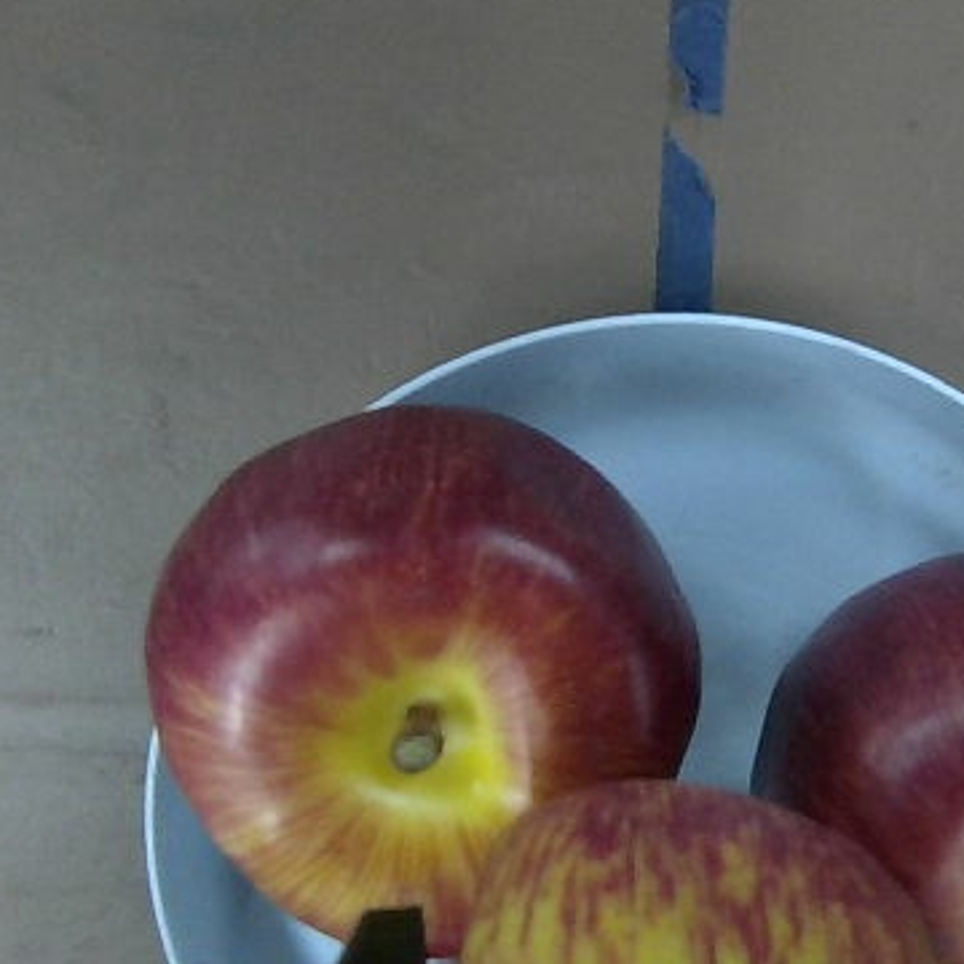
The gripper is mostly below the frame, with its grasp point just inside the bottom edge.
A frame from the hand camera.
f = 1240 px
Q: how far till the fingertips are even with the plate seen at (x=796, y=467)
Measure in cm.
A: around 6.5 cm
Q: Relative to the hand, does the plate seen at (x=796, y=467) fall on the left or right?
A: right
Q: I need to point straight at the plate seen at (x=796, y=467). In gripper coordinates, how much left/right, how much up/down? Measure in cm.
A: right: 1.0 cm; up: 5.7 cm
